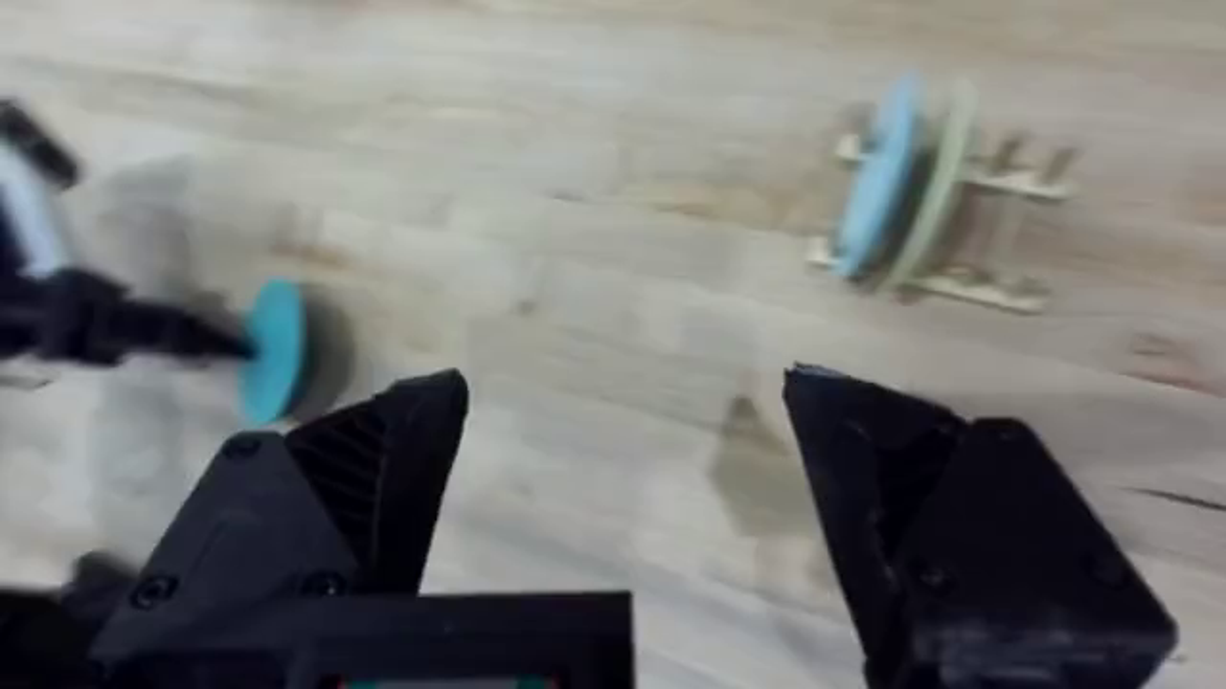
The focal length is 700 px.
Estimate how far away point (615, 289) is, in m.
0.485
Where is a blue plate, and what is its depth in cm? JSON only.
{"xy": [878, 188], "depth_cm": 34.6}
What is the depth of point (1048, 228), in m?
0.409
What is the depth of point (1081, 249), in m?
0.403
